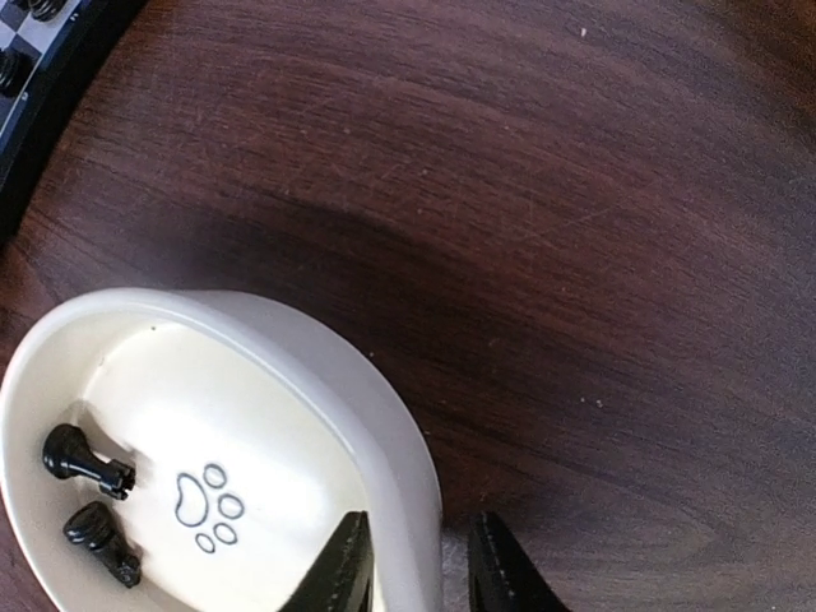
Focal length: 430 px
how far to strafe and how far to raise or lower to aim at the cream paw-print bowl located at x=259, y=430
Answer in m. Just the number. Use signs: + is right and up.
-0.039, 0.019
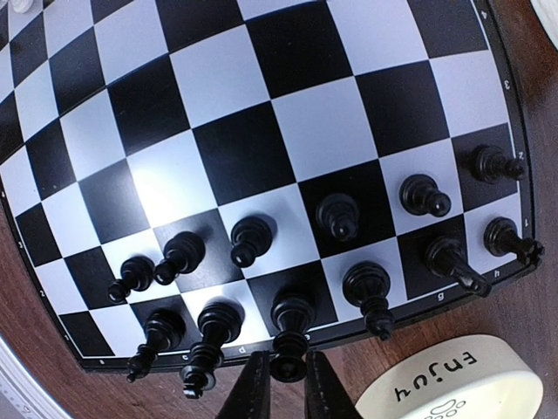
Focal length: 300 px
how far to strafe and how far to raise or lower to aim at the board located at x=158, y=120
Answer in m. Just the number. Count right and up as positive.
-0.051, 0.076
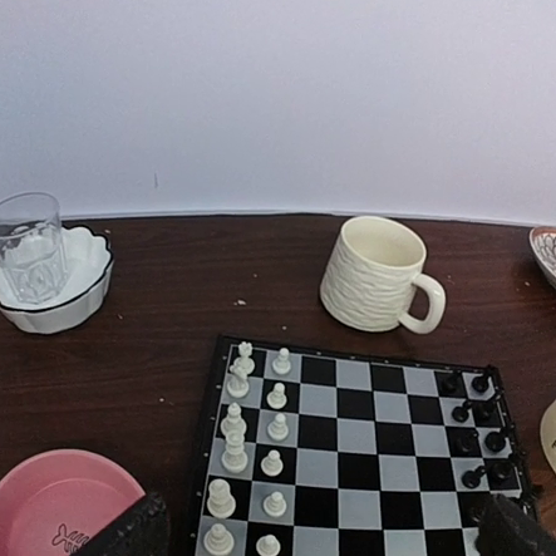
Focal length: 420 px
how far to strafe and how far to raise or lower to aim at the pink bowl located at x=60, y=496
Answer in m. Just the number. Count right and up as positive.
-0.189, -0.140
